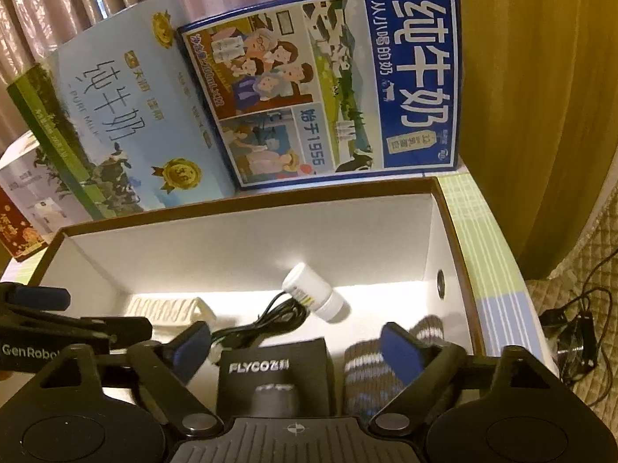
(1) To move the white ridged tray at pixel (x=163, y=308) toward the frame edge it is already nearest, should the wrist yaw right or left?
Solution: right
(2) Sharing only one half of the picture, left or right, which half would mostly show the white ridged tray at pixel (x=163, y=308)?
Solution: left
